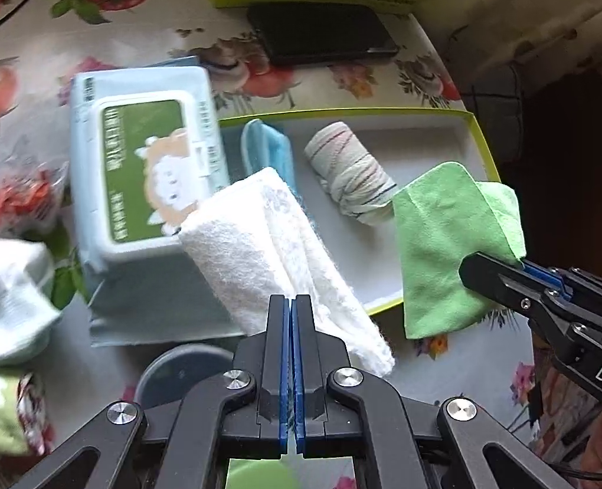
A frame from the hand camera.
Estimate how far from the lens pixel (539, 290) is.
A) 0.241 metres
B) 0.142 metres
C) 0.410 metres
B
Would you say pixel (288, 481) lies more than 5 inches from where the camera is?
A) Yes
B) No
A
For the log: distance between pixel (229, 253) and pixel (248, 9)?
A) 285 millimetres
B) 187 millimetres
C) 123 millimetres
A
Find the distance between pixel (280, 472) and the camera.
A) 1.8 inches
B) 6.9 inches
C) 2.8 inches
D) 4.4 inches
B
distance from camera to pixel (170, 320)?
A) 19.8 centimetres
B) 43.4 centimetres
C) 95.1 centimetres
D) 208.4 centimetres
A
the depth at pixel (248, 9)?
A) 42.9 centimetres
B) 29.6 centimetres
B
